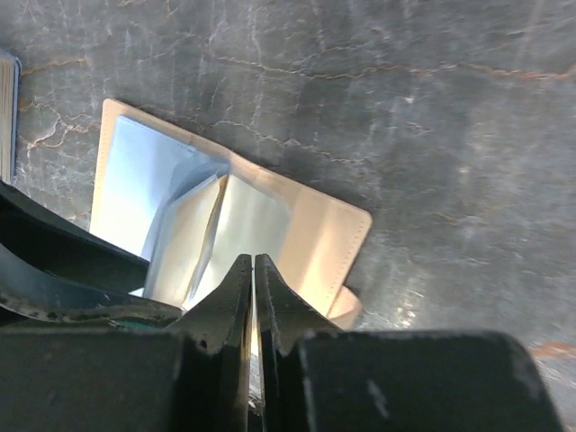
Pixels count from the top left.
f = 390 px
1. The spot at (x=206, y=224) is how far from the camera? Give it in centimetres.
20.5 centimetres.
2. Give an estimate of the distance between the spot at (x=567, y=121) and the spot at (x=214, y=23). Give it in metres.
0.152 metres.
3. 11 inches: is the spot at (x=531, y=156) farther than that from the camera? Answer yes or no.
No.
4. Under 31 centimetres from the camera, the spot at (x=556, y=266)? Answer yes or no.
Yes.
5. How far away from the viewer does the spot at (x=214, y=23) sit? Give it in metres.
0.183 metres.
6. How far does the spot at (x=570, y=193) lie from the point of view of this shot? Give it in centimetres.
15.7 centimetres.
